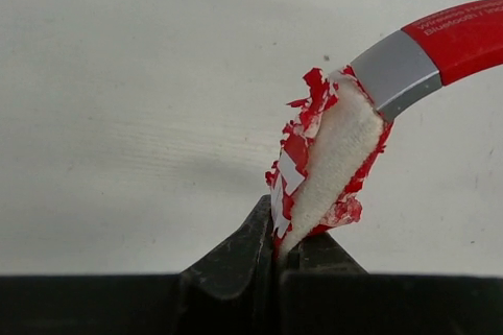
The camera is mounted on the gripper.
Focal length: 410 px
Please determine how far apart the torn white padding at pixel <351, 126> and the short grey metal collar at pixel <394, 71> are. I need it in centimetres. ~1.4 centimetres.
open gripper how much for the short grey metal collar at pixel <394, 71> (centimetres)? ~1.4 centimetres.
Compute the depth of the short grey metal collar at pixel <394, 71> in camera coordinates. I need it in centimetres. ~8.4 centimetres.
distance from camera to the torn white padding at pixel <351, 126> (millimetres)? ~84 millimetres.
